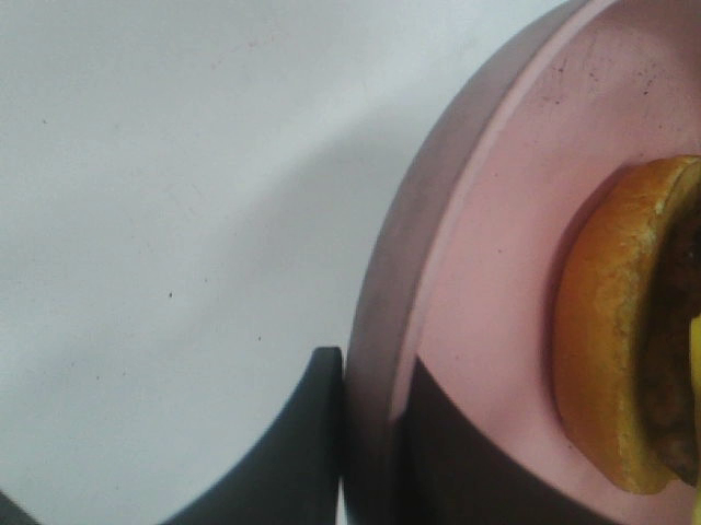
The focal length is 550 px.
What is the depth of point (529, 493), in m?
0.07
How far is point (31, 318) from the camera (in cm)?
21.8
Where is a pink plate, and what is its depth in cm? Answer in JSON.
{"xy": [493, 251], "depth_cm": 14.2}
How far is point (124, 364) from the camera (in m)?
0.24
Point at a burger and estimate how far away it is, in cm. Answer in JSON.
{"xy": [613, 361], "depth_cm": 14.6}
